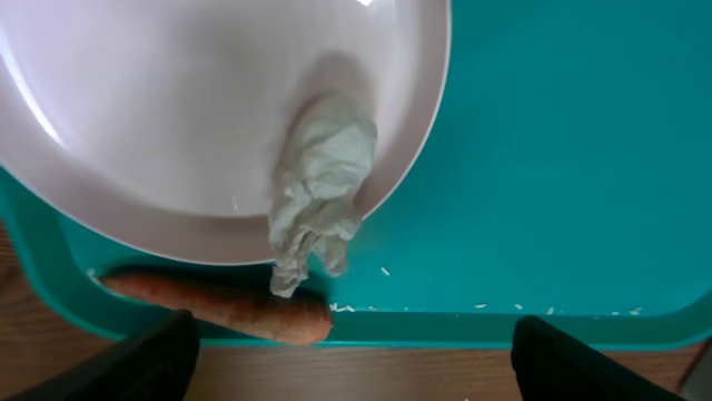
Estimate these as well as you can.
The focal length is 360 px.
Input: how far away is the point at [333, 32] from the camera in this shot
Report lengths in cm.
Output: 14.6
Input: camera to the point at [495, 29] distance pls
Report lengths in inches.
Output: 6.1
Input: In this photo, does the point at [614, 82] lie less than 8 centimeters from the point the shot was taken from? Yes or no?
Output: no
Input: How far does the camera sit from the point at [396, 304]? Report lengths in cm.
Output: 22.2
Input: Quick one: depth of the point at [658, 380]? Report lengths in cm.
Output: 28.3
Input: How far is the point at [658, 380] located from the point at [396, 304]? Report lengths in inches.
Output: 9.3
